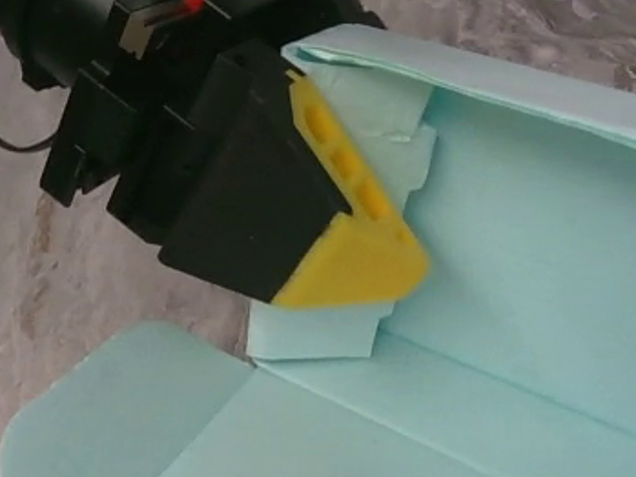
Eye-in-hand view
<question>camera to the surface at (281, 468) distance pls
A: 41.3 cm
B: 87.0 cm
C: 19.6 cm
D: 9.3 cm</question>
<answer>C</answer>
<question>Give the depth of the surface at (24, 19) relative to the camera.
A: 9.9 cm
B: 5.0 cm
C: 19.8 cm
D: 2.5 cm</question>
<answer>C</answer>
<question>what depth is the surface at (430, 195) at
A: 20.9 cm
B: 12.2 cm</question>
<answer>A</answer>
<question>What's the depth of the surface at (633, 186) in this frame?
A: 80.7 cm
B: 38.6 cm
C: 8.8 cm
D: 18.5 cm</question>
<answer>D</answer>
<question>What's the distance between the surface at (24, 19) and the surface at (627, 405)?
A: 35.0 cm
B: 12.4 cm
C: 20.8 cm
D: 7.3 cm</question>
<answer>C</answer>
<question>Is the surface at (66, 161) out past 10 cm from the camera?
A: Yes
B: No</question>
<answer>A</answer>
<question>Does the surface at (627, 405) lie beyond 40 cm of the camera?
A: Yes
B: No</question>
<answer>B</answer>
